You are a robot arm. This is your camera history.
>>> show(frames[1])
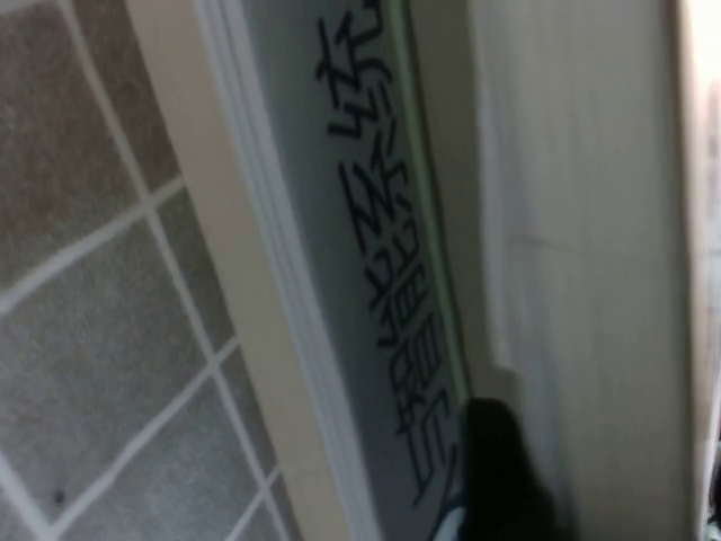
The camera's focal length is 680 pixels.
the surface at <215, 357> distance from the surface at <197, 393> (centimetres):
1.0
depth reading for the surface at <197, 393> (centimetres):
16.2
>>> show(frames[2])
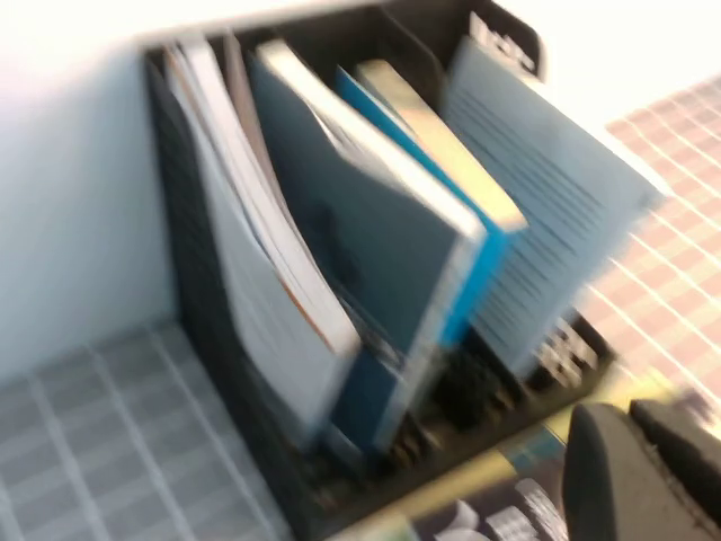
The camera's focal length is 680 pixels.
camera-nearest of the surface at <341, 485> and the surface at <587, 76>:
surface at <341, 485>
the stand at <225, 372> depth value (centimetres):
52.6
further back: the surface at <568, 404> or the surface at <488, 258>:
surface at <568, 404>
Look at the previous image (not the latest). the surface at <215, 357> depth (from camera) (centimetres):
16.7
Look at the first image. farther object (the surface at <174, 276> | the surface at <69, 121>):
surface at <174, 276>
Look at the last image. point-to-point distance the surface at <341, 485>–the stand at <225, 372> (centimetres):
12.3
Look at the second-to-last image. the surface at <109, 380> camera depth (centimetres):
14.1
